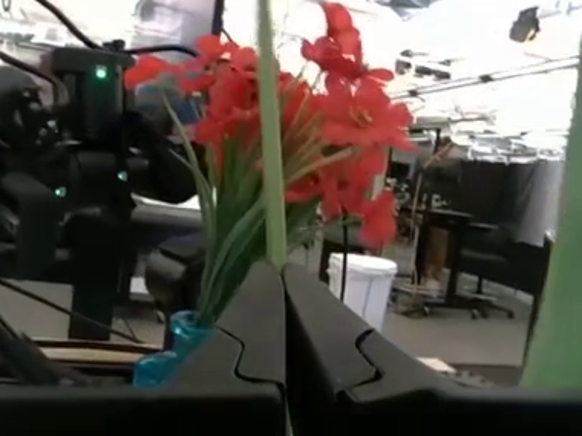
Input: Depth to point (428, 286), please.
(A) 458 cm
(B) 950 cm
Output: A
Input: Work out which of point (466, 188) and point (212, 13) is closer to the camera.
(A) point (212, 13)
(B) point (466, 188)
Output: A
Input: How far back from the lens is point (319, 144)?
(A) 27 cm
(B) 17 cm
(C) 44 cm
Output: A
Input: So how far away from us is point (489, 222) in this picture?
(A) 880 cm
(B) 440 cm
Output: B
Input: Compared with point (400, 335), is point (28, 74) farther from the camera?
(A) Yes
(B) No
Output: B
